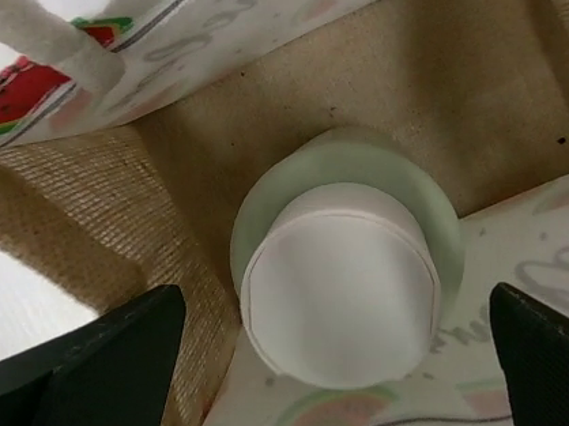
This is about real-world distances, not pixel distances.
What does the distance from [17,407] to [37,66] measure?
7.8 centimetres

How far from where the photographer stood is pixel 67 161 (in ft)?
0.583

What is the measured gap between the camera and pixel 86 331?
110 millimetres

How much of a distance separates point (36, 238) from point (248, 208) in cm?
5.5

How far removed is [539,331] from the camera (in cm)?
10.7

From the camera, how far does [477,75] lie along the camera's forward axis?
250mm

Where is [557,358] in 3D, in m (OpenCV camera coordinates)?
(0.053, 0.028, 0.098)

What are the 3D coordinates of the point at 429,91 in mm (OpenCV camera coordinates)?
(70, -59, 255)

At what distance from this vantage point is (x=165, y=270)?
0.611 feet

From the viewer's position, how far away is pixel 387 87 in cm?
25.7

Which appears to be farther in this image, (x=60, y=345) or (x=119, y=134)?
(x=119, y=134)

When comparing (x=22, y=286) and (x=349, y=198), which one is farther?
(x=22, y=286)

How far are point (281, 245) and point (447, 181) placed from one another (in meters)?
0.166

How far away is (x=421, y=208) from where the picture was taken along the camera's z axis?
0.459ft

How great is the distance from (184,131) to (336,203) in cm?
16.8

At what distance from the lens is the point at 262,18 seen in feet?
0.668

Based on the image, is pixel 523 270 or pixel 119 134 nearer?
pixel 523 270
